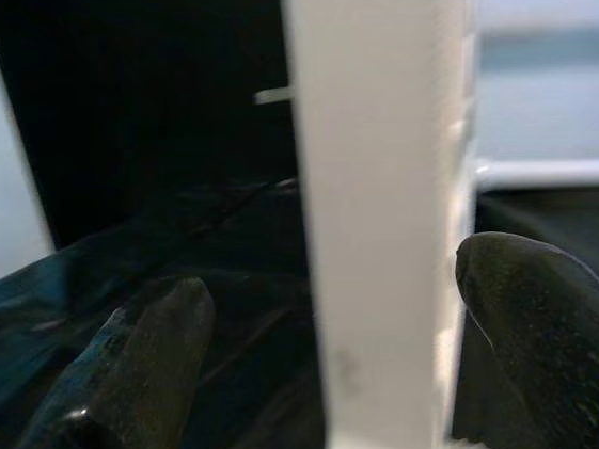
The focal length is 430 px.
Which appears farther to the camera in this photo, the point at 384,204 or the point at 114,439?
the point at 384,204

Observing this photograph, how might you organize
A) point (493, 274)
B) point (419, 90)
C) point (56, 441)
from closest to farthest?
point (56, 441)
point (493, 274)
point (419, 90)

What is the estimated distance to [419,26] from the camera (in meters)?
0.105

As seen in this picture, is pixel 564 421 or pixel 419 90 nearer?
pixel 564 421

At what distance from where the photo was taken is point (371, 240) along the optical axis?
0.128 meters

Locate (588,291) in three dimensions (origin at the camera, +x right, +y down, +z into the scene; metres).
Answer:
(0.045, 0.010, 0.068)

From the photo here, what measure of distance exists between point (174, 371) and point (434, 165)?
0.081 metres

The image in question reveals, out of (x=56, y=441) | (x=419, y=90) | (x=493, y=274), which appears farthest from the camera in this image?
(x=419, y=90)

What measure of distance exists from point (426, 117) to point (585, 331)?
6.6 cm

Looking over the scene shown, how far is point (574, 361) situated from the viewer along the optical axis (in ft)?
0.210

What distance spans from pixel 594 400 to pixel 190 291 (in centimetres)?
7.4

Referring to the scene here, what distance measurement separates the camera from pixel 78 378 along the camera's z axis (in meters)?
0.064

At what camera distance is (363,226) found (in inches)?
4.99

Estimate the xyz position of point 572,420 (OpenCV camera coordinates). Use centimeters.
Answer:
(4.0, 2.8, 6.4)

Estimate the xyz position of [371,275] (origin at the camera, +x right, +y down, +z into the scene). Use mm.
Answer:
(22, 16, 132)

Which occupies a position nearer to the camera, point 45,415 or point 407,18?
point 45,415

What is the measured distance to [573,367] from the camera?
0.064 m

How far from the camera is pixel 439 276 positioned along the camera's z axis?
0.126m

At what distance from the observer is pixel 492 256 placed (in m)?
0.088

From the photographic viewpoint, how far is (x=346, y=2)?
10.5 cm

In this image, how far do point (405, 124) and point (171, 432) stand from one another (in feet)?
0.291

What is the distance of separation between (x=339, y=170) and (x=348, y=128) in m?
0.012
